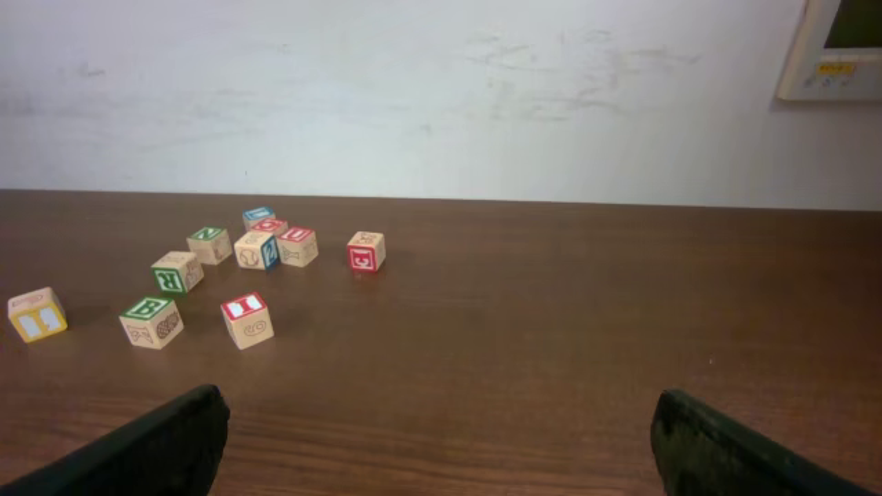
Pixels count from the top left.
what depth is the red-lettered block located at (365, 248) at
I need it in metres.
around 0.460 meters
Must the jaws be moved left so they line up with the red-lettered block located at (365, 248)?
yes
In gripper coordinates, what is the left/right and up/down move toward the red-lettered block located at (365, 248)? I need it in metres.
left: 0.075 meters and down: 0.122 meters
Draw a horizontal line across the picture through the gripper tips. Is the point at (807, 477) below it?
yes
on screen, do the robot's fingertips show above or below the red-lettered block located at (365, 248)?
below
